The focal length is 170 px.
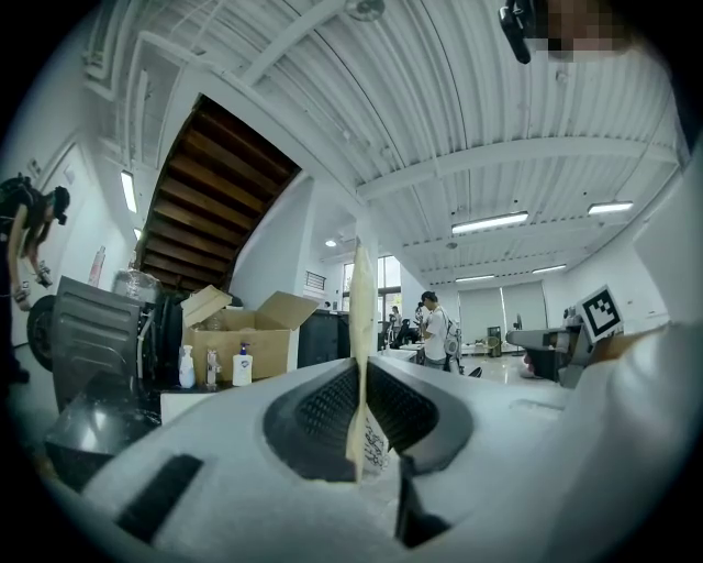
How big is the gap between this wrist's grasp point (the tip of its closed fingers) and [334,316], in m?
1.684

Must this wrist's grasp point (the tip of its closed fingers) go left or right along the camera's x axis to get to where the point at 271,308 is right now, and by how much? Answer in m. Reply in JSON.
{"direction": "left", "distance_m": 0.665}

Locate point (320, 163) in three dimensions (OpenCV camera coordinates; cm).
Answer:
(-35.1, -113.7, 141.7)

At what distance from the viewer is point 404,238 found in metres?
3.232

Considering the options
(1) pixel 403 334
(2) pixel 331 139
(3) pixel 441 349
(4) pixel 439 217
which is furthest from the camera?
(1) pixel 403 334

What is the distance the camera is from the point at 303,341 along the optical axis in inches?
57.20

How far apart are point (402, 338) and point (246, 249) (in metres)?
3.763

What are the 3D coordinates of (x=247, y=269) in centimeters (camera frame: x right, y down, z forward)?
(-144.6, -12.2, 198.6)

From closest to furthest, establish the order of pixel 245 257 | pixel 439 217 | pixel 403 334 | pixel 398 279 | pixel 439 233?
pixel 245 257 < pixel 439 217 < pixel 439 233 < pixel 403 334 < pixel 398 279

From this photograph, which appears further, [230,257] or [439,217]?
[439,217]

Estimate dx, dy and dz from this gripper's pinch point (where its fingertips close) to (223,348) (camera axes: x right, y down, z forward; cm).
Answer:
(-61.7, 26.4, 50.3)

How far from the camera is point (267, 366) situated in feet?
2.576

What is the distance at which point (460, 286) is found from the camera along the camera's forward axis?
5349 millimetres

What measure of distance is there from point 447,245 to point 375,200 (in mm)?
1478

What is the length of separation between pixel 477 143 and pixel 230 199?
2766 millimetres

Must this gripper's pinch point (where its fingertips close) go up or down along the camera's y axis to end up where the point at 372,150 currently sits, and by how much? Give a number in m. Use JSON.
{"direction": "up", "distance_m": 1.413}

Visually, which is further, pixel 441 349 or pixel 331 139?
pixel 441 349

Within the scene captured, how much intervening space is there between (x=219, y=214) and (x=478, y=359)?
6.887 m

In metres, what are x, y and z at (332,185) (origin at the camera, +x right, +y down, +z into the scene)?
(-0.265, -1.051, 1.704)

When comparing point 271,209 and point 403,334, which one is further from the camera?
point 403,334

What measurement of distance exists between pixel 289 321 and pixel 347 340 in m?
1.161

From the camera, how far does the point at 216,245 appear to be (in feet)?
5.932

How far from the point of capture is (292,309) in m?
1.111

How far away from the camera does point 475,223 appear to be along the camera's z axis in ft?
6.518

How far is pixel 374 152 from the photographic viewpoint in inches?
59.33

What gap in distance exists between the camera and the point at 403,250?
11.842 ft

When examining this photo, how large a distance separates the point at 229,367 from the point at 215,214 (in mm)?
1746
